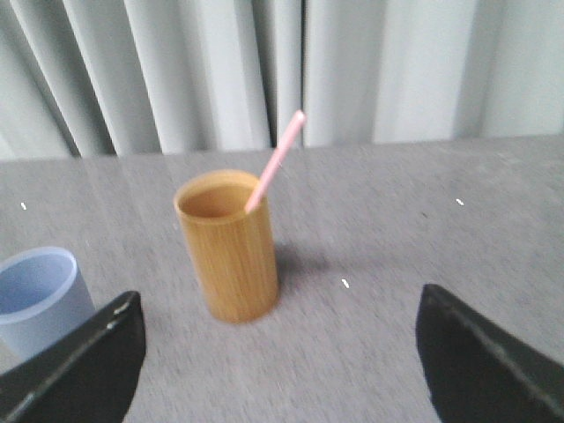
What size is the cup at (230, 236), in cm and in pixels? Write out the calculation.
Real size ~ 14.9 cm
Edges: (211, 173), (256, 317)
Size in pixels = sqrt((256 - 211)**2 + (317 - 173)**2) = 151 px
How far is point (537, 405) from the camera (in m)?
0.07
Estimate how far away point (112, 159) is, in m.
0.74
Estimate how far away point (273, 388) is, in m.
0.37
